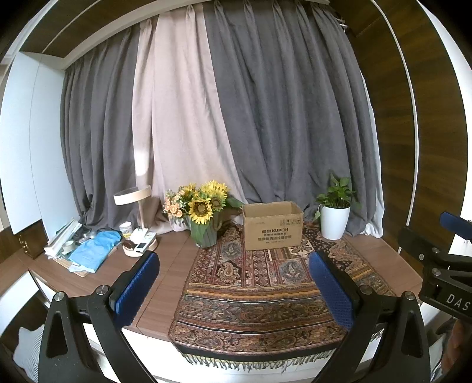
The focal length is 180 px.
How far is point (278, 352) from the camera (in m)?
0.284
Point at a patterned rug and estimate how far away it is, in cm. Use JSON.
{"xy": [260, 283], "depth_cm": 51.9}
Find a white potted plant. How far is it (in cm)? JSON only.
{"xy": [335, 219], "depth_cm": 66.5}
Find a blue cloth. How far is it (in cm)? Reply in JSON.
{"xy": [94, 250], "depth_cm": 65.0}
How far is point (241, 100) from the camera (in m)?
0.674
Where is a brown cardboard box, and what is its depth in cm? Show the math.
Location: (273, 226)
Endpoints: (243, 227), (302, 223)
Size in pixels = √((302 - 243)² + (227 - 223)²) = 59 px
True size ≈ 22.8 cm
Distance = focal length · true size / size in pixels = 180 · 22.8 / 59 = 69.6 cm
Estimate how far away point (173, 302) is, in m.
0.451
